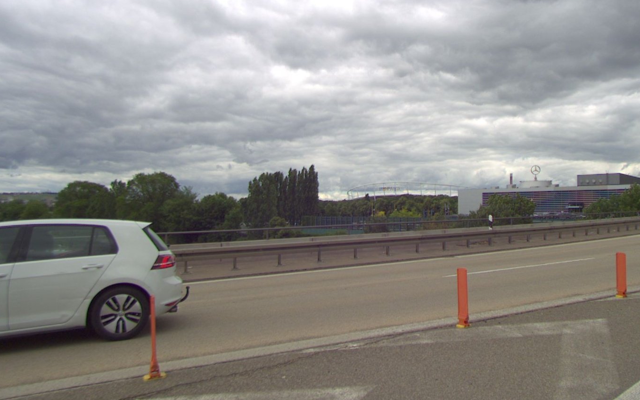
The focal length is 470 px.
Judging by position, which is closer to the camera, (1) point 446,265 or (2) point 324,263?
(1) point 446,265

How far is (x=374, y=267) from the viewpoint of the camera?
12966 millimetres

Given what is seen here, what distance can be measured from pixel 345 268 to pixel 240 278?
2924 millimetres

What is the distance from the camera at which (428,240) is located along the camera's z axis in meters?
16.2

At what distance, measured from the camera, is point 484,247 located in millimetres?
17383

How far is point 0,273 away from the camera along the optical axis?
17.1ft

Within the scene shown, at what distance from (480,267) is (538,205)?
230 feet

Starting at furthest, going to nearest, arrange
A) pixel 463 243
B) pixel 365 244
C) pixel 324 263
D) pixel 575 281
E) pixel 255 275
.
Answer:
pixel 463 243 > pixel 365 244 > pixel 324 263 > pixel 255 275 > pixel 575 281

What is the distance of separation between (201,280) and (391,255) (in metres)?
6.35

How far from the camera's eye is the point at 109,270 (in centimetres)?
564

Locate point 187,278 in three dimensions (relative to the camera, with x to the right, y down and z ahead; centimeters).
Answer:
(-327, 187, 1191)

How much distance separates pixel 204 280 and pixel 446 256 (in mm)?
8017

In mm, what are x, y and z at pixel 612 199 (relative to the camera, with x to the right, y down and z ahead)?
(38455, -62, 59183)

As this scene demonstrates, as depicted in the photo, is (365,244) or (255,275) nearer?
(255,275)

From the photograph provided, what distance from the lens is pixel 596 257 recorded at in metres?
13.1

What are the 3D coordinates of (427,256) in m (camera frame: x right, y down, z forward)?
(3.59, 1.81, 15.43)

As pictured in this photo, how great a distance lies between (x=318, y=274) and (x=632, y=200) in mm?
59835

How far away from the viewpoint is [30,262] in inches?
212

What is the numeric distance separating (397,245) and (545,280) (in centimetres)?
826

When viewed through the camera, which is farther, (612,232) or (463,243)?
(612,232)

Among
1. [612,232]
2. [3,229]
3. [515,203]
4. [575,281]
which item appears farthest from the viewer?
[515,203]

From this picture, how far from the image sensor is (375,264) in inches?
545

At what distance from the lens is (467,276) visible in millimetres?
10069
